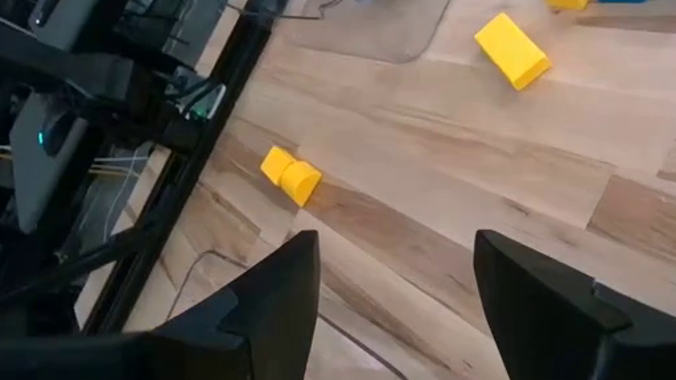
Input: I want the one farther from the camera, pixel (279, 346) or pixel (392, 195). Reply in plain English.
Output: Of the two, pixel (279, 346) and pixel (392, 195), the farther is pixel (392, 195).
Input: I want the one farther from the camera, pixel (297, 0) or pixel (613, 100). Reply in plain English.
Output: Of the two, pixel (297, 0) and pixel (613, 100), the farther is pixel (297, 0).
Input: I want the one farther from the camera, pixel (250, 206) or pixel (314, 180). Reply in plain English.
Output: Of the two, pixel (250, 206) and pixel (314, 180), the farther is pixel (250, 206).
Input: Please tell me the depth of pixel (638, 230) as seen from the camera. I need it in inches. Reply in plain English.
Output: The z-distance from the camera to pixel (638, 230) is 9.2 in.
